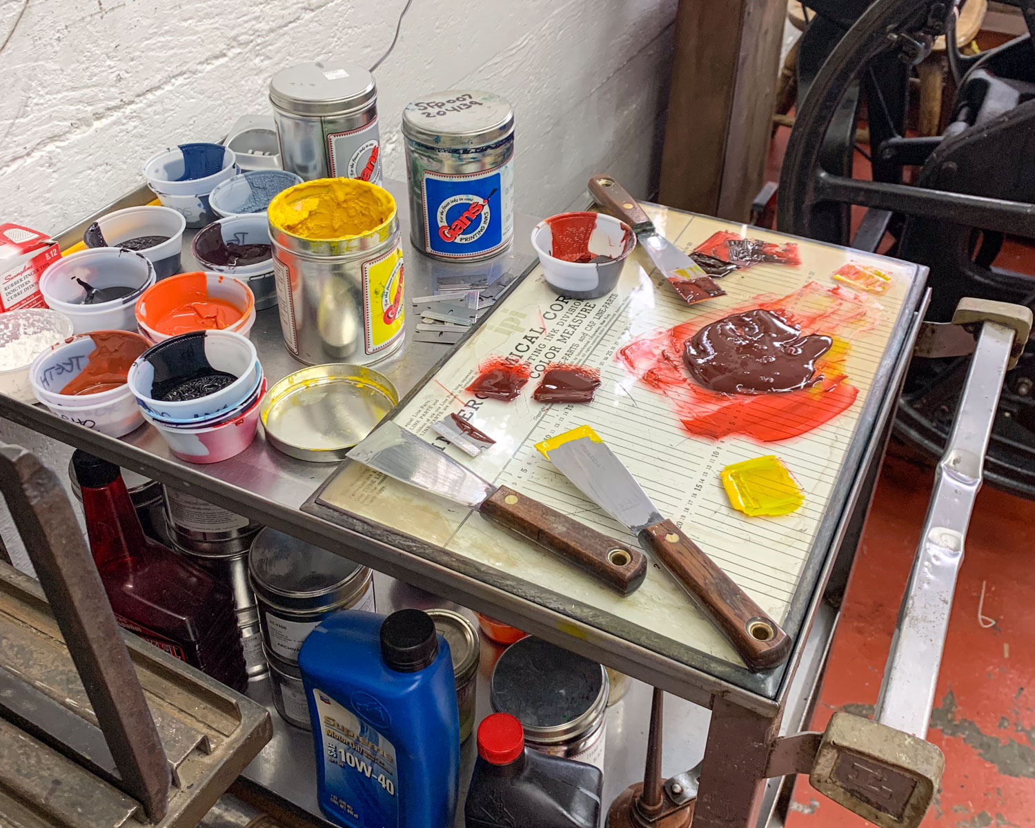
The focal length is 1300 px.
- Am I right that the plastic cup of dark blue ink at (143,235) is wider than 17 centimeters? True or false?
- false
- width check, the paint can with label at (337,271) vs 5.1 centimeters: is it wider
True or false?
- true
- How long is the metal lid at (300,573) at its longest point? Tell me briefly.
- Estimated 9.1 centimeters.
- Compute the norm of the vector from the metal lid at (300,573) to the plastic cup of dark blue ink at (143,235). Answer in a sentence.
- The distance is about 32.0 centimeters.
